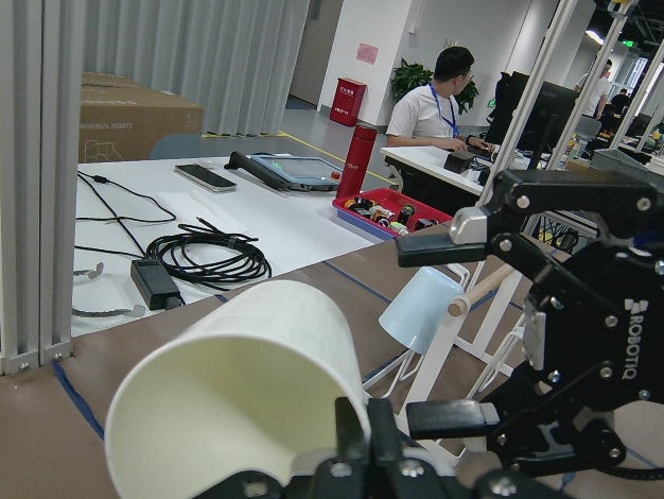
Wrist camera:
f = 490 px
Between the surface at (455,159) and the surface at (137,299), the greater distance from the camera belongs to the surface at (455,159).
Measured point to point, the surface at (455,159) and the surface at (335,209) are 100.4 cm apart.
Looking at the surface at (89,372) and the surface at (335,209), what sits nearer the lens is the surface at (89,372).
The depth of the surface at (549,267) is 20.3 cm.
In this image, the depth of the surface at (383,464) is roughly 12.1 cm.
